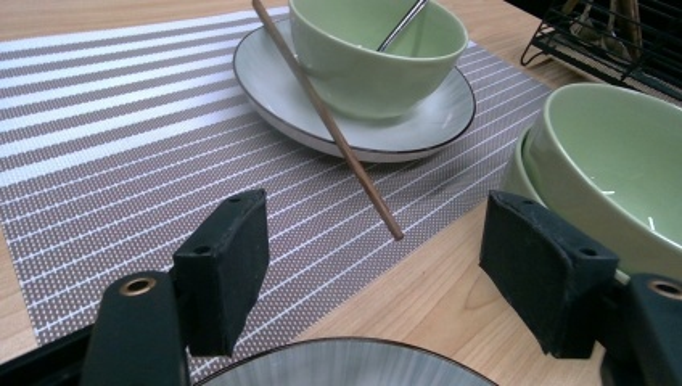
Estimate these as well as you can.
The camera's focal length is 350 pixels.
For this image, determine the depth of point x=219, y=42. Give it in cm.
~31.1 centimetres

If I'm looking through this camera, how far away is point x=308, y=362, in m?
~0.120 metres

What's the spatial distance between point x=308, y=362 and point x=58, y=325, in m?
~0.109 metres

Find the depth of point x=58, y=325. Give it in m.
~0.144 metres

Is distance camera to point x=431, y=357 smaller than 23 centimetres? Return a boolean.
true

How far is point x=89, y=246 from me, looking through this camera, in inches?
~6.6 inches

